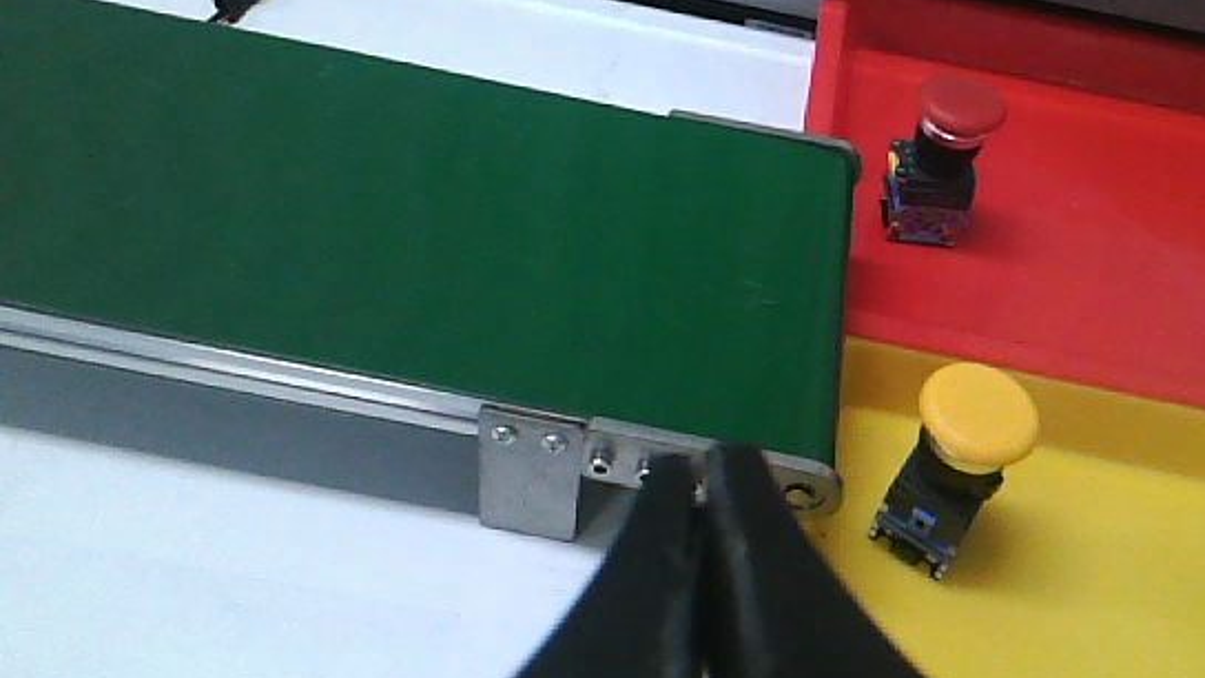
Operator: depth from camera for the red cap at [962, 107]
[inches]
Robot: ~18 inches
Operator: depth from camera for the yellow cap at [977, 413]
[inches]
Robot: ~13 inches
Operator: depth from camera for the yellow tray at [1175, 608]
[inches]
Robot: ~15 inches
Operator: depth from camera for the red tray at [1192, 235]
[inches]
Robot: ~21 inches
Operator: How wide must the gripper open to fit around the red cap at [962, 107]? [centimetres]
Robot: ~4 centimetres
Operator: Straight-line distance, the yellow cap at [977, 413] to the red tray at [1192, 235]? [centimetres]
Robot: ~25 centimetres
